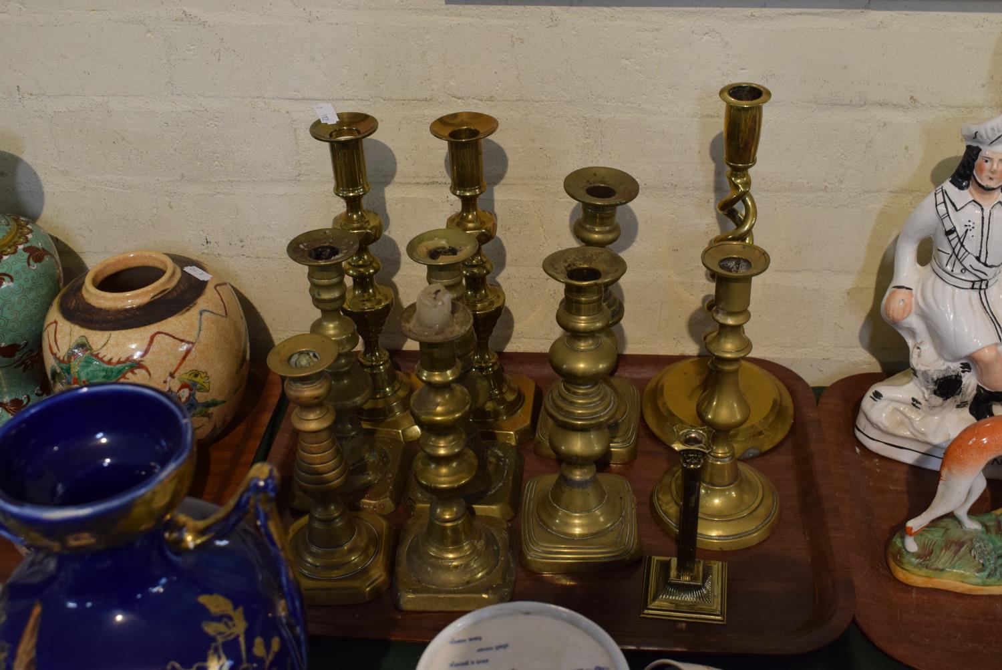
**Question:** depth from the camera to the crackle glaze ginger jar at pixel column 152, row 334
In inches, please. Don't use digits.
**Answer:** Forty-seven inches.

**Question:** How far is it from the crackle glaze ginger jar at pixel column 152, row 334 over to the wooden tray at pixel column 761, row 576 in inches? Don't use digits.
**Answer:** Twenty-one inches.

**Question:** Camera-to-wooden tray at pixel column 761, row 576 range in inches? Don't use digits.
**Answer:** Forty-four inches.

